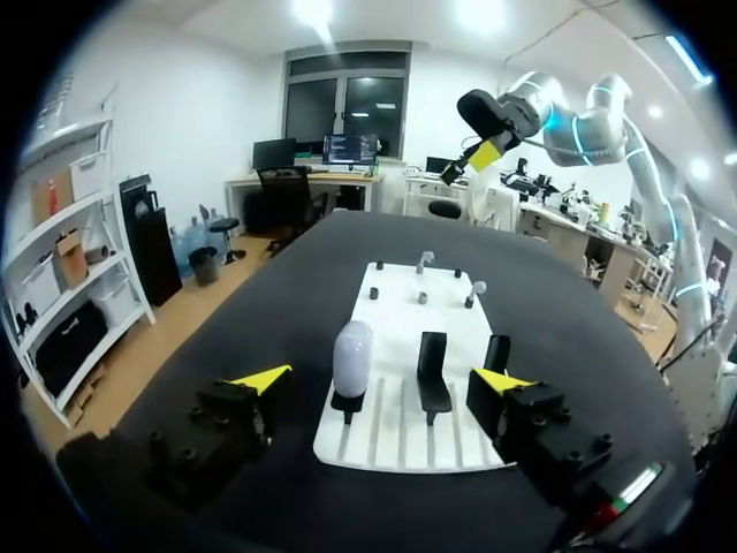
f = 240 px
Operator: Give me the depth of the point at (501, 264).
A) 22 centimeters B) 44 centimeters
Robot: B
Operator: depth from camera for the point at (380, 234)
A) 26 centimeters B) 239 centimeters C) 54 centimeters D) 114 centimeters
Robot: C
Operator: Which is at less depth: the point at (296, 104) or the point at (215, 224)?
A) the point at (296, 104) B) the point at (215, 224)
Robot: B
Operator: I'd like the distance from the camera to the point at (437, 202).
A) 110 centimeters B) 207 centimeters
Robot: B
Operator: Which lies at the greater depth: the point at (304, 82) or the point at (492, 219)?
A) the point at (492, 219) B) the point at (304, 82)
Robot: B
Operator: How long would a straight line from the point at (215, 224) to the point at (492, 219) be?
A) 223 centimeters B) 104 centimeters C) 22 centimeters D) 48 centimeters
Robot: A
